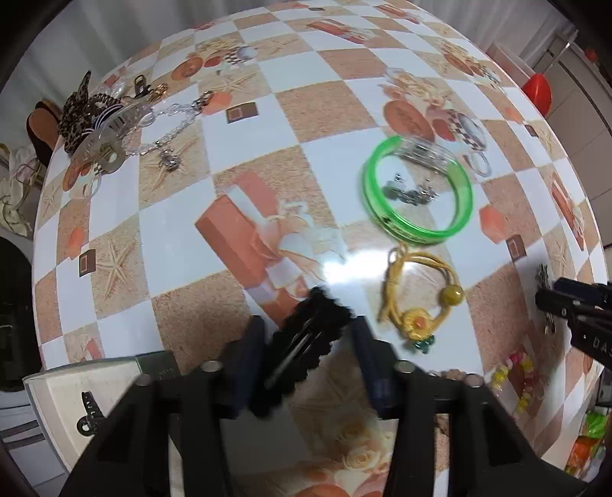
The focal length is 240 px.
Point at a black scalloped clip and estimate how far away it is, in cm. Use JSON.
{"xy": [294, 351], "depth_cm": 10.9}
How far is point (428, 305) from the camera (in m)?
0.13
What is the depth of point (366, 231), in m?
0.14
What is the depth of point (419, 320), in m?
0.12
